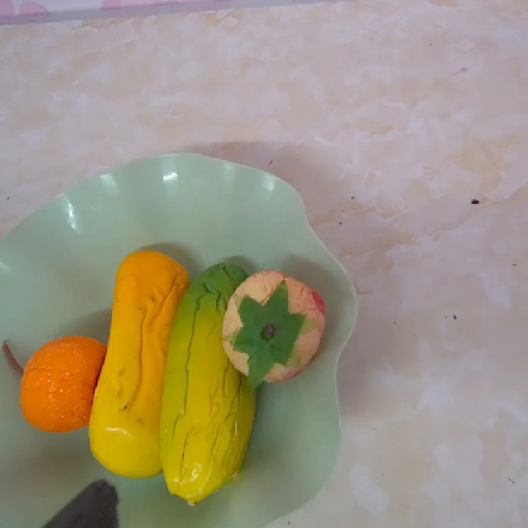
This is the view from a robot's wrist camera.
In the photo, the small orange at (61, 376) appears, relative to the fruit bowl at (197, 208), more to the left.
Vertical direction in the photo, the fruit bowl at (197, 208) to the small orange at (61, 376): down.
